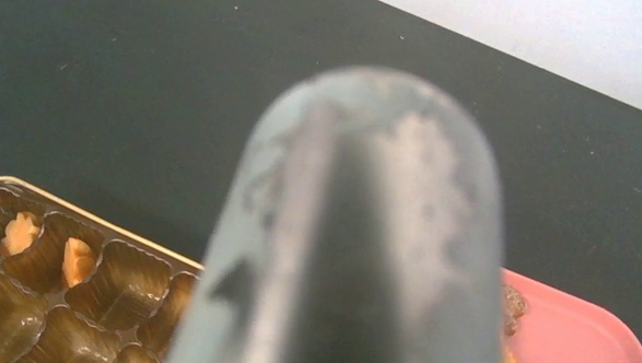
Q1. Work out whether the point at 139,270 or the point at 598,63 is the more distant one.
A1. the point at 598,63

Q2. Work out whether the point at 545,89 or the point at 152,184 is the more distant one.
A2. the point at 545,89

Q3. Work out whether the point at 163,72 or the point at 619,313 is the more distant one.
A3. the point at 163,72

